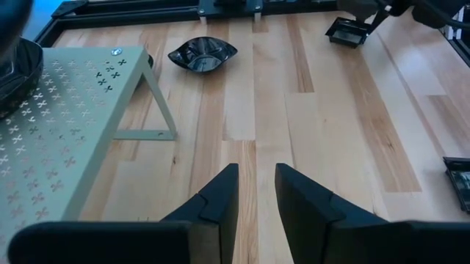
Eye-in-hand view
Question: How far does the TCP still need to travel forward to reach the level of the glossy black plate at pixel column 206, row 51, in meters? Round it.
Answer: The glossy black plate at pixel column 206, row 51: 0.31 meters.

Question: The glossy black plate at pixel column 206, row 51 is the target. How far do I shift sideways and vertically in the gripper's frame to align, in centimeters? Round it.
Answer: Move the gripper 6 centimeters to the left and 5 centimeters up.

